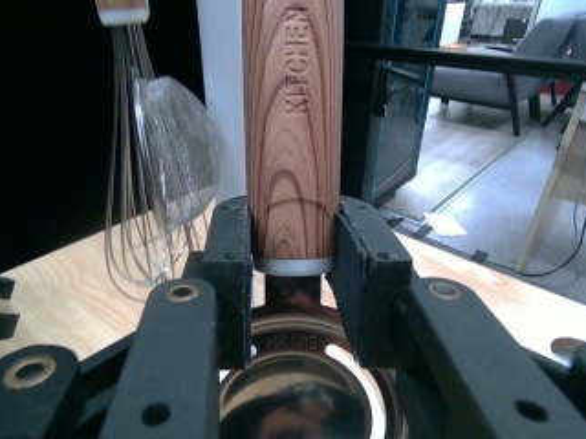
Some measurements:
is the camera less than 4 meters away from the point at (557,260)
Yes.

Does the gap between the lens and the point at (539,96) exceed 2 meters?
Yes.

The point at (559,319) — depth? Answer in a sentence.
From the lens, the point at (559,319) is about 0.43 meters away.

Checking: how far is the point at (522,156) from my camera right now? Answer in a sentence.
Relative to the camera, the point at (522,156) sits at a depth of 2.51 meters.

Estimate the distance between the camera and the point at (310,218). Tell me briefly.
The camera depth at the point at (310,218) is 0.10 meters.

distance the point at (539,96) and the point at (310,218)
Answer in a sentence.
In the real scene, the point at (539,96) and the point at (310,218) are separated by 3.66 meters, point to point.

